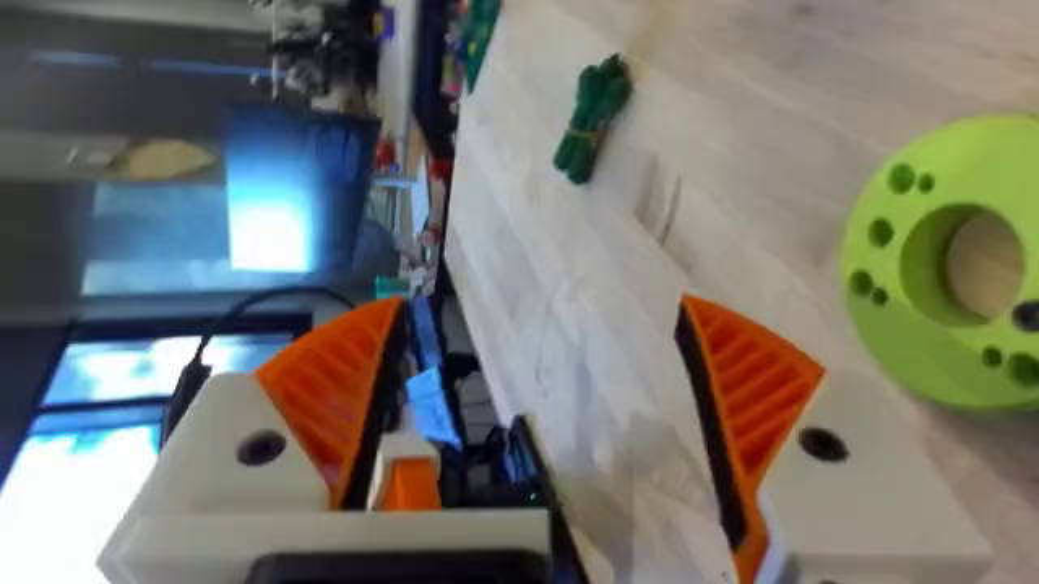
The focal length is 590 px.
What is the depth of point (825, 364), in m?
0.255
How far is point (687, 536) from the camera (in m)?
0.356
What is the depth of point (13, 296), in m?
2.725
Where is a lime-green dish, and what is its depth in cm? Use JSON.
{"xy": [958, 300], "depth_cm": 20.0}
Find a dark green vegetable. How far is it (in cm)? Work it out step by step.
Pixel: (591, 112)
Opposite edges: (563, 170), (619, 55)
Span in pixels = √((619 - 563)² + (170 - 55)²) = 128 px
Actual span ≈ 9.2 cm
Depth = focal length × actual span / span in pixels = 590 × 9.2 / 128 = 42.4 cm
